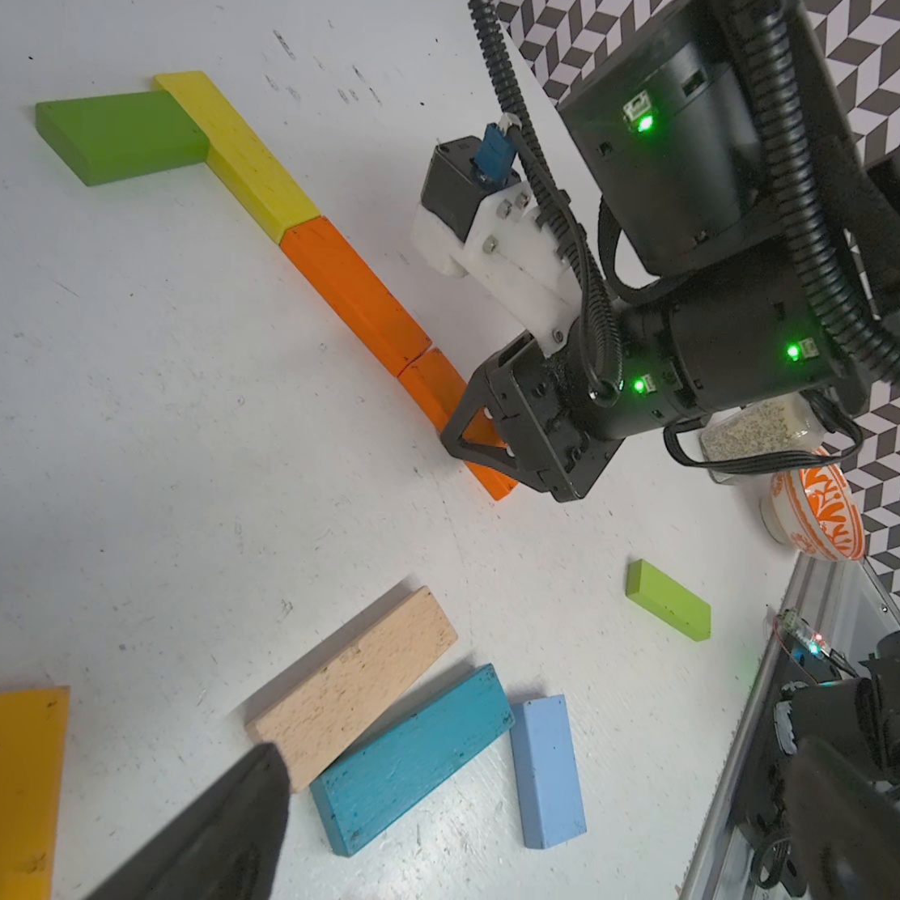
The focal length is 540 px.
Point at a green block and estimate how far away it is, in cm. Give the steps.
Position in the image: (120, 136)
Opposite edges: (118, 95), (127, 177)
Span in pixels = √((127 - 118)² + (177 - 95)²) = 82 px
Actual span ≈ 3.7 cm
Distance = focal length · actual span / span in pixels = 540 · 3.7 / 82 = 24.4 cm
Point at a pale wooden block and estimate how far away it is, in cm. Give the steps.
Position in the image: (352, 689)
Opposite edges: (334, 657), (380, 715)
Span in pixels = √((380 - 334)² + (715 - 657)²) = 74 px
Actual span ≈ 3.0 cm
Distance = focal length · actual span / span in pixels = 540 · 3.0 / 74 = 21.9 cm
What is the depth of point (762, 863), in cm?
34.1
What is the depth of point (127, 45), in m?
0.285
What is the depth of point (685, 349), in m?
0.198
